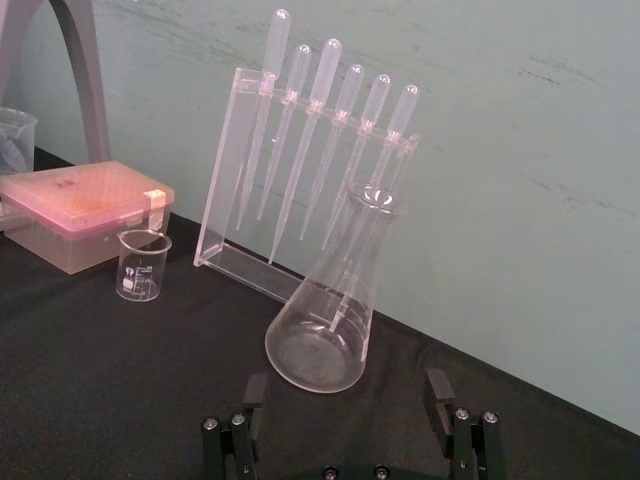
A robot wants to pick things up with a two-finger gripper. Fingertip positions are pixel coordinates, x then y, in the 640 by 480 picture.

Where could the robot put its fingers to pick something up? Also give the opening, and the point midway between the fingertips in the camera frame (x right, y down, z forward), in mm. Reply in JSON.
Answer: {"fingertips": [[100, 266], [179, 273]], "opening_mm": 61, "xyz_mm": [-153, 20, 329]}

